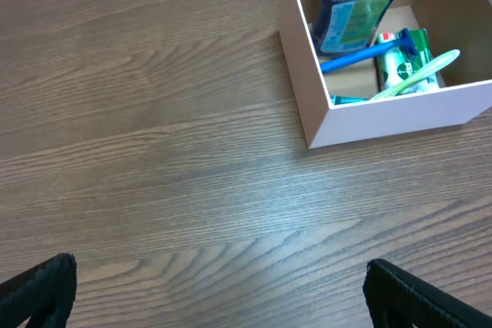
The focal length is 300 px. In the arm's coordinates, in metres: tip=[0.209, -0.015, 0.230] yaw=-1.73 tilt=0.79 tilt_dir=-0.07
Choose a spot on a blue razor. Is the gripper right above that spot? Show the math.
Blue razor: pixel (404, 42)
Going straight down, the gripper lands at: (240, 266)
Error right in the image ~ 0.196 m
Error up in the image ~ 0.249 m
Image right, in the arm's axes = (cos(yaw), sin(yaw)) = (cos(-1.73), sin(-1.73)) = (-0.159, -0.987)
Image up, in the arm's axes = (-sin(yaw), cos(yaw)) = (0.987, -0.159)
Move = error right * image right + error up * image up = 0.196 * (-0.159, -0.987) + 0.249 * (0.987, -0.159) = (0.215, -0.233) m
Target = tip + move = (0.209, -0.015) + (0.215, -0.233) = (0.424, -0.248) m
Distance to move = sqrt(0.215**2 + (-0.233)**2) = 0.317 m
Lined up (within 0.02 m)? 0.317 >= 0.02, so no
